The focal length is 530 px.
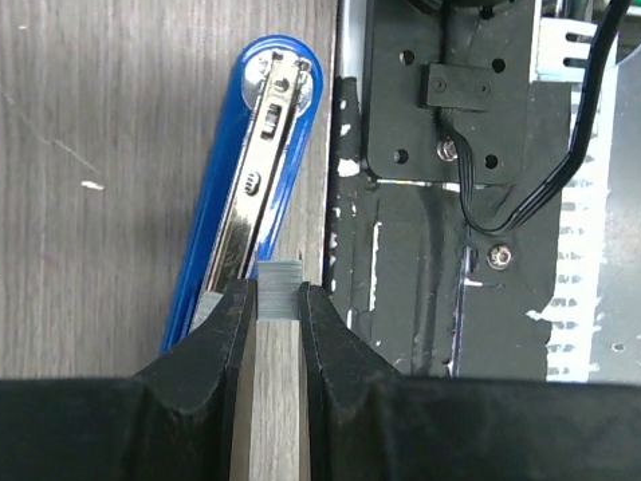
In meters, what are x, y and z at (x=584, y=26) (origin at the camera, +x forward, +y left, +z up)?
(0.242, -0.118, 0.096)

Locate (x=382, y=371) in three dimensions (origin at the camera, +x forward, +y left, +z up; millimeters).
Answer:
(87, -10, -21)

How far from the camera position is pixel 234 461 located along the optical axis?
0.078 meters

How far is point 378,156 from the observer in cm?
22.0

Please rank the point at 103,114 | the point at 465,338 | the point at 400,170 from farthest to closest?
1. the point at 465,338
2. the point at 400,170
3. the point at 103,114

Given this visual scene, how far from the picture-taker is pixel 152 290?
0.214 metres

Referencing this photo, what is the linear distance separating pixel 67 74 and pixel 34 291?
8.8 cm

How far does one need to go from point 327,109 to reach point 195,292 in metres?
0.094

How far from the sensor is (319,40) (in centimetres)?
21.7

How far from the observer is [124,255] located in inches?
8.26

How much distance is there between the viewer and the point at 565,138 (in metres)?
0.239

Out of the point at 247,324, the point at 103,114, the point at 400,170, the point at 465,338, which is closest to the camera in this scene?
the point at 247,324

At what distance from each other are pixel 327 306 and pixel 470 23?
0.502 feet

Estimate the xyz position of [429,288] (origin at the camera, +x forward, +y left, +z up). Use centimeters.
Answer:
(23.9, -4.8, -2.1)

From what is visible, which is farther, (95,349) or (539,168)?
(539,168)

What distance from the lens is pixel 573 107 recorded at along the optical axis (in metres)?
0.238

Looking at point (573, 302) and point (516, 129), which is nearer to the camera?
point (516, 129)

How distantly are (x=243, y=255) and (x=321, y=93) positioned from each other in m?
0.077

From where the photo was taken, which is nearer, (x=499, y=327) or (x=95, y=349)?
(x=95, y=349)

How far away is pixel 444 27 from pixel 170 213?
13.6cm

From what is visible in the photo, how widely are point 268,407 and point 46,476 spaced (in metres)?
0.209

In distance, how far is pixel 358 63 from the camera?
0.727ft

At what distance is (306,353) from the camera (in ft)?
0.307
